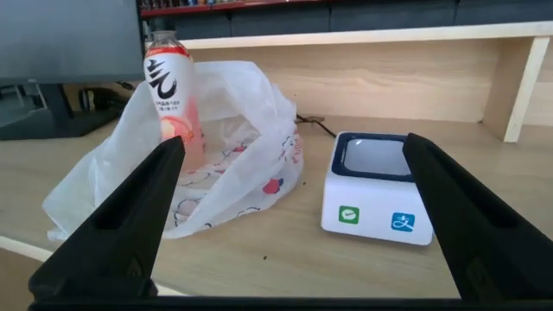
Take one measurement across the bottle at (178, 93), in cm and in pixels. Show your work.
Real size ≈ 5.6 cm
Endpoints: (153, 98), (194, 91)
Apparent size = sqrt((194 - 153)^2 + (98 - 91)^2) = 42 px
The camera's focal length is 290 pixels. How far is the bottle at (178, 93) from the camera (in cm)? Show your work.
Depth = focal length * real size / apparent size = 290 * 5.6 / 42 = 38.7 cm
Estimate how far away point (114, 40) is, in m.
0.637
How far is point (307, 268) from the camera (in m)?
0.257
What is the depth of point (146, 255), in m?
0.084
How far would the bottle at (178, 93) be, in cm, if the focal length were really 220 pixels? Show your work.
Depth = focal length * real size / apparent size = 220 * 5.6 / 42 = 29.3 cm
